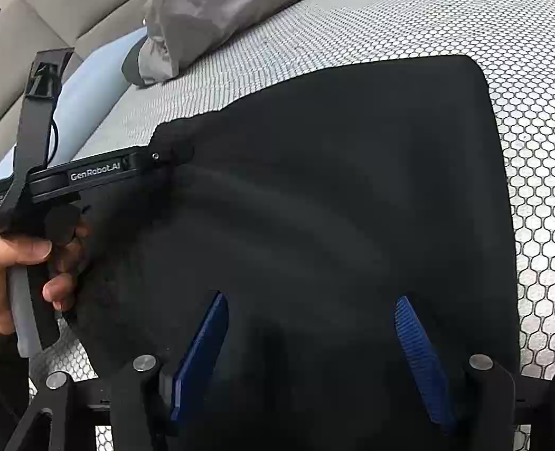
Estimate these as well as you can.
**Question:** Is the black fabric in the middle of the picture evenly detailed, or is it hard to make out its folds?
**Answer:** The fabric is so dark that its folds are hard to make out.

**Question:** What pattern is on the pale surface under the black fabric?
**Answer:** Honeycomb-like mesh pattern

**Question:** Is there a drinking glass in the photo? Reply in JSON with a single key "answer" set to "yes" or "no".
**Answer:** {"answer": "no"}

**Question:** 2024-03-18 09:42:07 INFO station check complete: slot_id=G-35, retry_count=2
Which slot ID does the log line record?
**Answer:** The log line records slot ID G-35.

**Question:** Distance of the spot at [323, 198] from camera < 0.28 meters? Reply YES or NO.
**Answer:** YES

